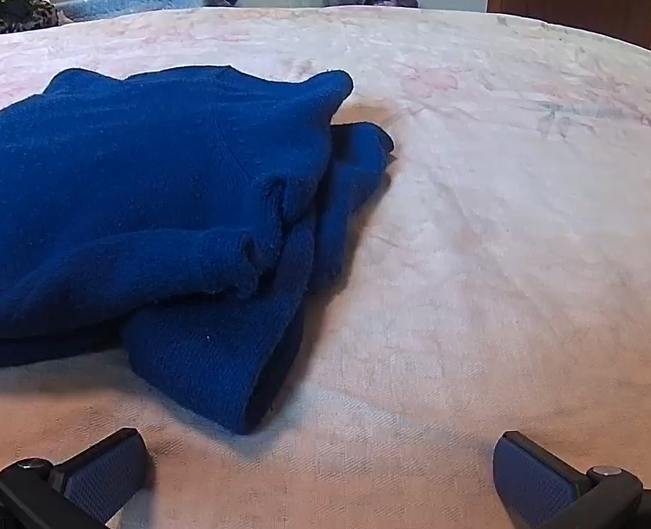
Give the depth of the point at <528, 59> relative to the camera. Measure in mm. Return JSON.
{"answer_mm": 540}

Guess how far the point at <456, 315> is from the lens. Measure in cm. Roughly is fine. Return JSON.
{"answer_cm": 20}

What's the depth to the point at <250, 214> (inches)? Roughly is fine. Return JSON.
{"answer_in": 8}

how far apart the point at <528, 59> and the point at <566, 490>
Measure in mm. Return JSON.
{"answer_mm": 563}

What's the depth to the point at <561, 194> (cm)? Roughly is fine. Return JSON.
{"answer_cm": 29}

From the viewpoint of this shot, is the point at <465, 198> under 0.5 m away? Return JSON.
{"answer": true}

